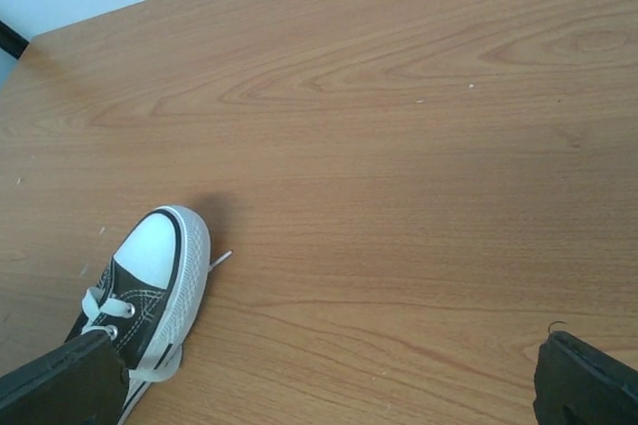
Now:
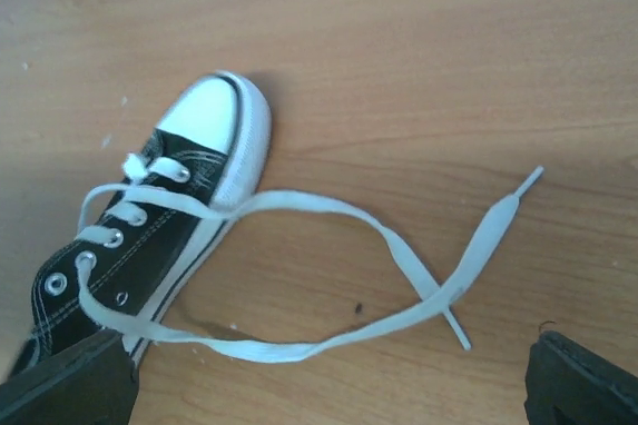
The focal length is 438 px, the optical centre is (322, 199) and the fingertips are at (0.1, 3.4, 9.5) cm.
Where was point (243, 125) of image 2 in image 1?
[181, 261]
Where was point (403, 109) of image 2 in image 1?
[338, 272]
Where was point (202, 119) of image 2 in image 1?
[147, 256]
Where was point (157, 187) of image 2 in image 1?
[106, 326]
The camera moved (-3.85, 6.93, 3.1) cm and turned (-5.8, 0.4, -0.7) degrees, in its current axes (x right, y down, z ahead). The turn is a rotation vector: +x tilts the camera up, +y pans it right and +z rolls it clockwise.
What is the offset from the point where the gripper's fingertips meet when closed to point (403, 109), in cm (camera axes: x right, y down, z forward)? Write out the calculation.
Match in image 1: (338, 272)
Lens distortion: small
With the camera's turn undone = (338, 272) rotated by (5.8, -0.4, 0.7) degrees = (334, 227)
Disparity in y = 227 - 109 = 118 px
Pixels from centre = 227 - 199 = 28 px
Depth = (focal length * move down - pixels from centre * move ahead) / disparity = (438 * 6.93 - 28 * 3.1) / 118 = (3035.34 - 86.8) / 118 = 2948.54 / 118 = 25.0 cm
Right of the camera = (x - centre x) * depth / focal length = (403 - 322) * 25.0 / 438 = 4.6 cm
Down from the camera = (y - centre y) * depth / focal length = (109 - 199) * 25.0 / 438 = -5.1 cm
From the fingertips = (right, down, depth) - fingertips = (4.6, -5.1, 25.0) - (0.1, 3.4, 9.5) = (4.5, -8.5, 15.5) cm
Between the fingers? no
